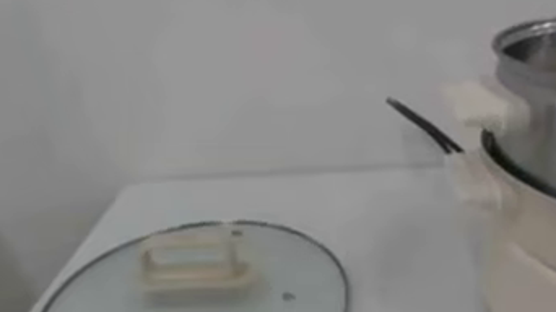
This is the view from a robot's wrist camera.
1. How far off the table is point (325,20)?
Its height is 194 mm.
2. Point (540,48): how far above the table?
Its height is 196 mm.
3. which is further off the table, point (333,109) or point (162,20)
Point (162,20) is higher.
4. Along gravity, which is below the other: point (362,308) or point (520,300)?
It's point (362,308).
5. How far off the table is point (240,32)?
Its height is 186 mm.
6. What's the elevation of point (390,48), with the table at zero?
Its height is 156 mm.
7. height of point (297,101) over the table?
It's 98 mm up.
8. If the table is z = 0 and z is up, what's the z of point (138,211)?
It's 0 mm up.
